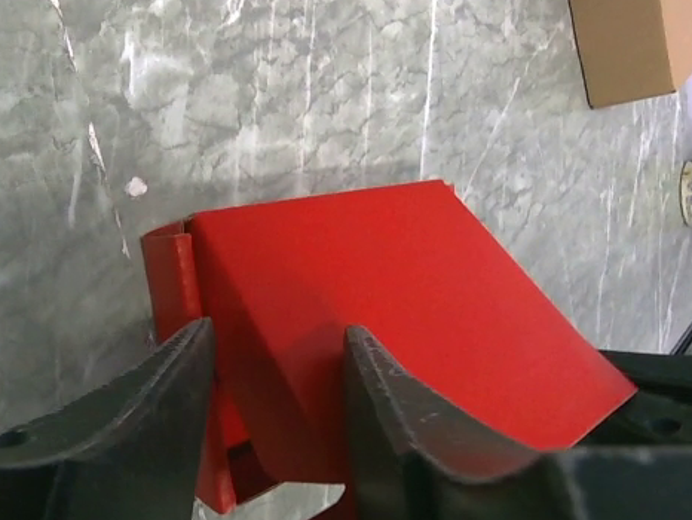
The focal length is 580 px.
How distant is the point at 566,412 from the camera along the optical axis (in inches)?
6.65

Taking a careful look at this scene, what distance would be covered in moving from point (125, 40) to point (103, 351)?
0.090 metres

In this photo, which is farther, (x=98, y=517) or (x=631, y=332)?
(x=631, y=332)

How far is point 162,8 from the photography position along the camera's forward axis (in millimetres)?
174

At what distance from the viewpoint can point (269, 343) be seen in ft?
0.465

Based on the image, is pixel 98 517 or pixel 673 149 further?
pixel 673 149

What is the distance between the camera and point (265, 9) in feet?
0.666

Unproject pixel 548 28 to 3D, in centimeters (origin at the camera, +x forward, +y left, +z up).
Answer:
(36.5, -12.3, 14.1)

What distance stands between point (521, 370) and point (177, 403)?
109mm

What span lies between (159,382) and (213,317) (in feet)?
0.204

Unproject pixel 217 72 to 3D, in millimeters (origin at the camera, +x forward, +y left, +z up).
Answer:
(189, 42, 62)

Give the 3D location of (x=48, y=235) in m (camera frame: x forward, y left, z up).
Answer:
(0.149, 0.080, 0.007)

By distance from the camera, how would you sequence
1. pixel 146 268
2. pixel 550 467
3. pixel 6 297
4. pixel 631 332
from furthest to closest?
pixel 631 332, pixel 146 268, pixel 6 297, pixel 550 467

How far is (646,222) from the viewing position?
0.501 meters

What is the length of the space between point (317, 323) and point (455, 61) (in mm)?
188

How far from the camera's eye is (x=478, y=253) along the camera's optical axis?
0.213 meters

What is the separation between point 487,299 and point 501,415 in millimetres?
48

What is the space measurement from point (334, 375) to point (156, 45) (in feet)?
0.367

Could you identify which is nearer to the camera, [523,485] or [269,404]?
[523,485]

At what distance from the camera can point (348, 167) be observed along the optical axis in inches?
9.25

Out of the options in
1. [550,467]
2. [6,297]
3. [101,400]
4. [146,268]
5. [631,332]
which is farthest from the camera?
[631,332]

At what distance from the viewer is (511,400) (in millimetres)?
163

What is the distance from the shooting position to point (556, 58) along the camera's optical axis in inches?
14.71
